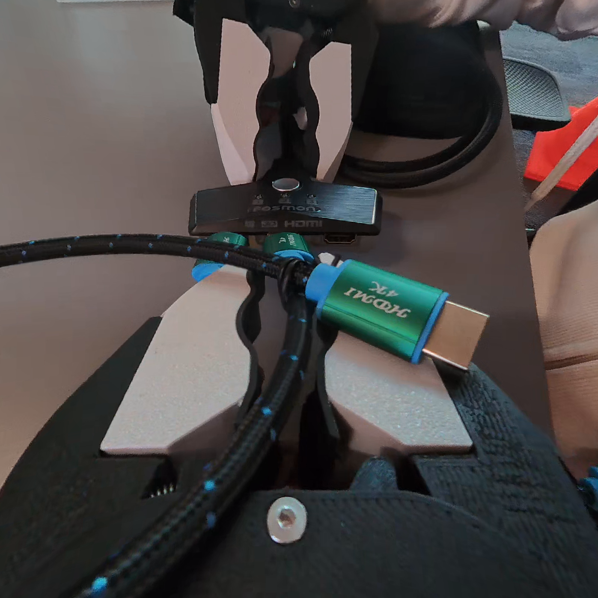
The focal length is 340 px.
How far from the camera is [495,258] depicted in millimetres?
205

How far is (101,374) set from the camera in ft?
0.253

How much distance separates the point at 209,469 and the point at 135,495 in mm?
12

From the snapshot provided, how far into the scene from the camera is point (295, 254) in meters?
0.133

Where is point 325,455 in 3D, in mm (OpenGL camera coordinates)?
(11, -69, -157)

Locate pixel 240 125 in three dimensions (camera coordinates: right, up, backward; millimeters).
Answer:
(-32, 93, -179)

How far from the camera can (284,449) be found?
0.519 ft

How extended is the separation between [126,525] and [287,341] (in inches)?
1.83

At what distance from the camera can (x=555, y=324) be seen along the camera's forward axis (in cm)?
19.7

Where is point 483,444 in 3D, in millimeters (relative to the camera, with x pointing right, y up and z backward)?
(33, -26, -65)

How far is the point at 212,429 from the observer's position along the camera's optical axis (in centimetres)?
6.7

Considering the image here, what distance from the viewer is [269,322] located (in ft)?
0.605

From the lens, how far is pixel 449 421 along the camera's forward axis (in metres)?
0.069

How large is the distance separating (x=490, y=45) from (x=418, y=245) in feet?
0.790

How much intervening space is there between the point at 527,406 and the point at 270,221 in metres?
0.150

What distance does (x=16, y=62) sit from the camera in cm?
27.9
